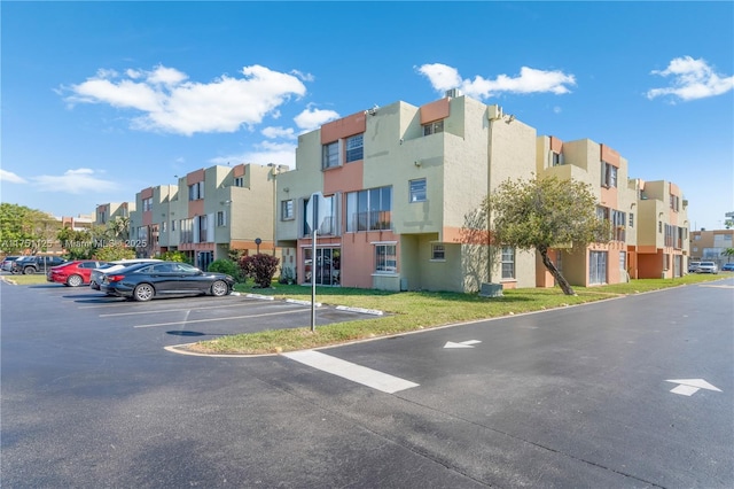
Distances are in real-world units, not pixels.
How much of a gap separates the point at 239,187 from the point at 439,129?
1797 centimetres

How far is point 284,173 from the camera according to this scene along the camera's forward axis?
86.4 feet

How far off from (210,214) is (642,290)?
3064 centimetres

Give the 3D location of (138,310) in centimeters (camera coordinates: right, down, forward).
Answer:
(-740, 213, 1377)

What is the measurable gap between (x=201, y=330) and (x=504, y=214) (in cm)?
1375

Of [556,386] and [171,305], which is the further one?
[171,305]

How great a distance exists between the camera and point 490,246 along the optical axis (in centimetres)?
2103

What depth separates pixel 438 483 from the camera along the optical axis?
11.3 feet

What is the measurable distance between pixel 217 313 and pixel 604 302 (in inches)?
612

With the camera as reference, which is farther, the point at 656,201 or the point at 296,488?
the point at 656,201

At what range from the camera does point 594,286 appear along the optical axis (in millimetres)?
26469

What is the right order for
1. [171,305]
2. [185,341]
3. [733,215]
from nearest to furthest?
[185,341], [171,305], [733,215]

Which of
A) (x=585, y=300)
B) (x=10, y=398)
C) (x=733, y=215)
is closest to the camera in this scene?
(x=10, y=398)

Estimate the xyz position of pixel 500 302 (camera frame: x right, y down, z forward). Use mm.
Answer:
(5047, 2188, 16078)

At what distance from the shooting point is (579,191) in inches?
715

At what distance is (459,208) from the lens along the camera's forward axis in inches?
752

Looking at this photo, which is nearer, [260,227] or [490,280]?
[490,280]

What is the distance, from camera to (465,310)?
44.1 feet

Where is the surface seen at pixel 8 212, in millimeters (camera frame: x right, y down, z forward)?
(-43809, -3855, 52031)

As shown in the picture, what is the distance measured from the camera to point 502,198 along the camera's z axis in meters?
19.2

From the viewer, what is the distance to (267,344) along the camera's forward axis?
824 centimetres

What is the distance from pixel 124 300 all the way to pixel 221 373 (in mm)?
12824

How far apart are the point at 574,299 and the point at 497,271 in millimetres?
4454
